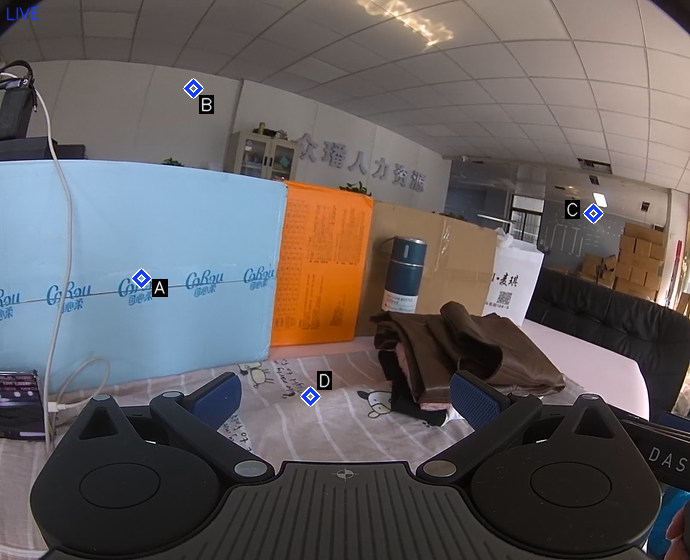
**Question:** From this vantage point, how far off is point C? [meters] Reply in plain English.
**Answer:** About 5.058 metres.

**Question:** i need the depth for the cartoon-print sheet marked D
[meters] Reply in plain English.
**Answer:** Looks like 0.360 metres.

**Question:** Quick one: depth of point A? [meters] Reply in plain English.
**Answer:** 0.303 metres from the camera.

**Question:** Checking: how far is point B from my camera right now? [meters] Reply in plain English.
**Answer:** Around 2.959 metres.

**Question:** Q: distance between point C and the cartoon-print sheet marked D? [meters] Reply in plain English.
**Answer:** About 7.182 metres, straight-line.

